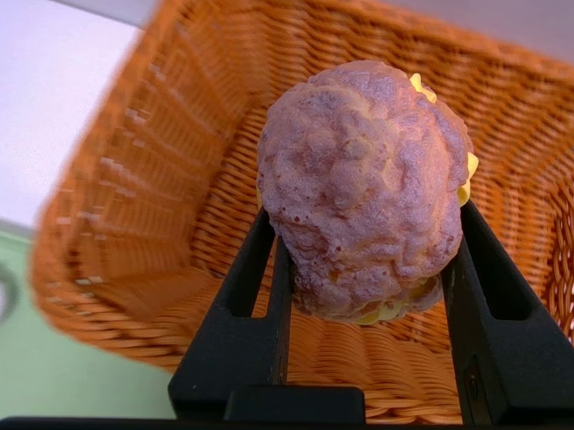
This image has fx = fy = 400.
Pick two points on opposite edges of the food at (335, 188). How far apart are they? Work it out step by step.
Actual size ≈ 4.7 cm
Edge pixels: (257, 177), (460, 206)
Size in the image = √((460 - 257)² + (206 - 177)²) = 205 px
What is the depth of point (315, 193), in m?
0.083
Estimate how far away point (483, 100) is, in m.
0.236
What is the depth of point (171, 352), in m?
0.152
